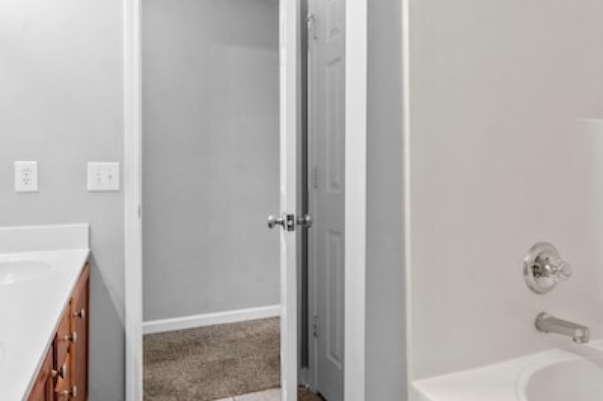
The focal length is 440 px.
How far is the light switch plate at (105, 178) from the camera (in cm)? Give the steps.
Edges: (86, 176), (120, 176)
Physical span ~ 15.1 cm
Span in pixels = 120 - 86 = 34 px
Distance = focal length * physical span / span in pixels = 440 * 15.1 / 34 = 195.4 cm
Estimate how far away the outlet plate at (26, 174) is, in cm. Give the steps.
Edges: (26, 160), (26, 192)
Physical span ~ 13.5 cm
Span in pixels = 192 - 160 = 32 px
Distance = focal length * physical span / span in pixels = 440 * 13.5 / 32 = 185.6 cm
